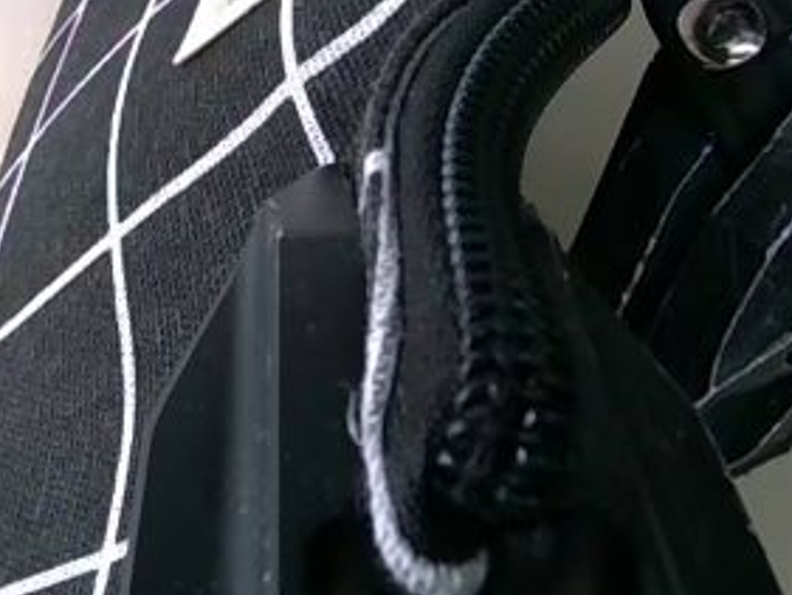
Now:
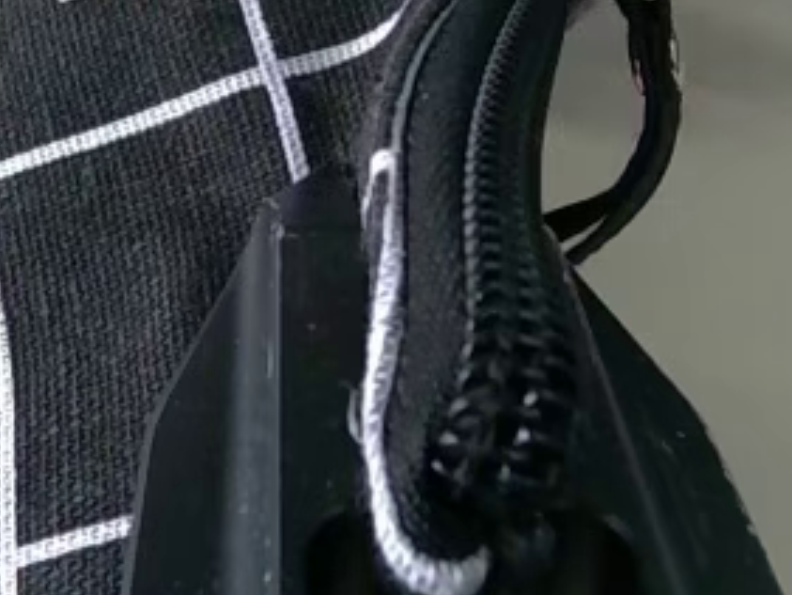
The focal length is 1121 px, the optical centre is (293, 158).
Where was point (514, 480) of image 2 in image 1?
on the gripper
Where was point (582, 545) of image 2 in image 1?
on the gripper
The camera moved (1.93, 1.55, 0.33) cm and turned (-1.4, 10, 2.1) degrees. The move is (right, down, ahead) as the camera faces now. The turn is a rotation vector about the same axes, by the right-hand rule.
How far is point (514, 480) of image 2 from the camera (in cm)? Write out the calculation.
In image 1: it moves with the camera, so can't triangulate
Estimated depth ≈ 6.1 cm
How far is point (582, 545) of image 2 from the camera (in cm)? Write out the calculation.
In image 1: it moves with the camera, so can't triangulate
Estimated depth ≈ 6.0 cm
